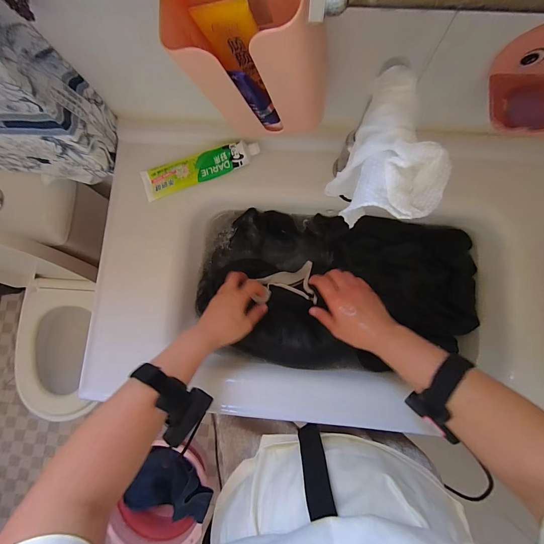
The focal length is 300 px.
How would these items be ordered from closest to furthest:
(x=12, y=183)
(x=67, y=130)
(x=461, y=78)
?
1. (x=67, y=130)
2. (x=461, y=78)
3. (x=12, y=183)

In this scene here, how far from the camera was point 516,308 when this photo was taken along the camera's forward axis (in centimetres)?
47.2

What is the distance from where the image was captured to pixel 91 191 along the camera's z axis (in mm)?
733

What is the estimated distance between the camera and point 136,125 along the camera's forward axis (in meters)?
0.50

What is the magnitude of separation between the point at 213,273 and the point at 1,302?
1.37 meters

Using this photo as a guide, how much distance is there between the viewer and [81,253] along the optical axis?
0.73m

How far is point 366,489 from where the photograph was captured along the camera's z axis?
34.9cm

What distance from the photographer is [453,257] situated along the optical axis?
517 millimetres

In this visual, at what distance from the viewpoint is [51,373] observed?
3.279 feet

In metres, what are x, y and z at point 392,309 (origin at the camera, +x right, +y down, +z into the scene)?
(0.207, 0.065, 0.510)

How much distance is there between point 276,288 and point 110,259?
0.28 metres

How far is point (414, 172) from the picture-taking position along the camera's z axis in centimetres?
24.0

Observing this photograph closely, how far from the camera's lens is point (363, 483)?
354mm

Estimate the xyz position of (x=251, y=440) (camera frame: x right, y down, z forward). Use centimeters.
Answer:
(-3.8, 30.8, 54.3)

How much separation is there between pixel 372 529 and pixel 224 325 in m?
0.27

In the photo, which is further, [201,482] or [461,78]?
[201,482]

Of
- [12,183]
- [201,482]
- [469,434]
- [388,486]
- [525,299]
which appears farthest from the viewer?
[201,482]

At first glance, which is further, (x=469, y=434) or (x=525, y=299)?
(x=525, y=299)

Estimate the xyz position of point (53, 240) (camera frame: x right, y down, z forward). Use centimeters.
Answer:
(-49.8, -7.1, 67.4)

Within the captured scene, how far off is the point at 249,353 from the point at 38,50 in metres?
0.51

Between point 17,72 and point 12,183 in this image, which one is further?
point 12,183

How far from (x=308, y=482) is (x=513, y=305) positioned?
41.2 cm

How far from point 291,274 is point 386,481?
319mm
